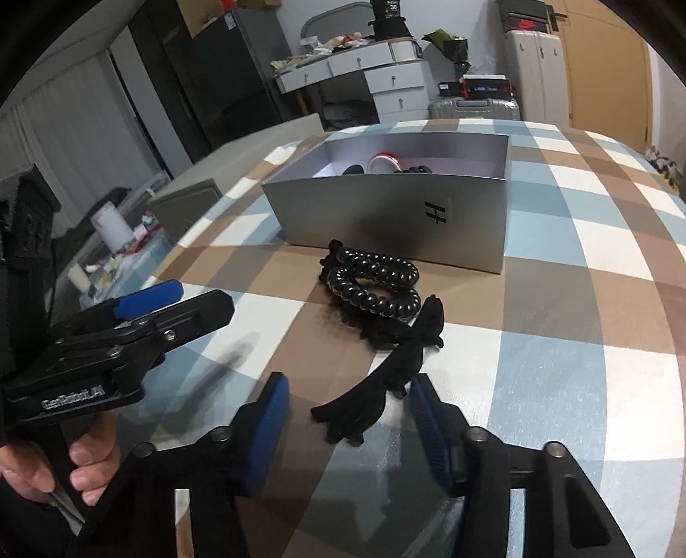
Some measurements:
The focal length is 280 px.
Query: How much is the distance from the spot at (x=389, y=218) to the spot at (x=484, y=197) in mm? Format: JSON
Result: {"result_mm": 63}
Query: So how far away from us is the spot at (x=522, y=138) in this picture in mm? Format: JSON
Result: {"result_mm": 322}
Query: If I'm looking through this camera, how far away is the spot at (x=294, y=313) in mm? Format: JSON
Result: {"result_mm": 187}
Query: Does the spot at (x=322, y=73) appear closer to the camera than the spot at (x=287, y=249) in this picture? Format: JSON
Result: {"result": false}
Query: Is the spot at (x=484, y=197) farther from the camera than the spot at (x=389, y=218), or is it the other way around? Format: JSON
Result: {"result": "spot at (x=389, y=218)"}
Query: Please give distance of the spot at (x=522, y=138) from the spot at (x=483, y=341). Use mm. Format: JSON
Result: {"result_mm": 370}
